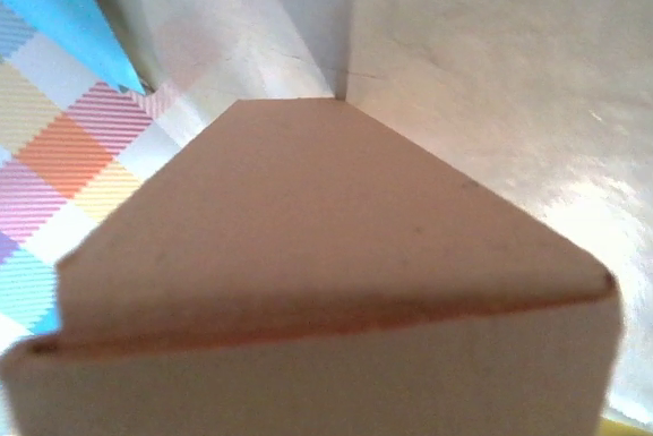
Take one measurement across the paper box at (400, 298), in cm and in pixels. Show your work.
Actual span ≈ 5.4 cm
Endpoints: (59, 298), (618, 298)
Span in the image = 618 - 59 = 559 px
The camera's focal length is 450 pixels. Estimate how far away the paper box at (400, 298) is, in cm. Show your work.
Distance = focal length × actual span / span in the image = 450 × 5.4 / 559 = 4.3 cm
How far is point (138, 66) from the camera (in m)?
0.382
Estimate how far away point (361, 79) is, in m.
0.145
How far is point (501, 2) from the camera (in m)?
0.086
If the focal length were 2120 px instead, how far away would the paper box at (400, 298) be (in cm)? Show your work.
Distance = focal length × actual span / span in the image = 2120 × 5.4 / 559 = 20.5 cm
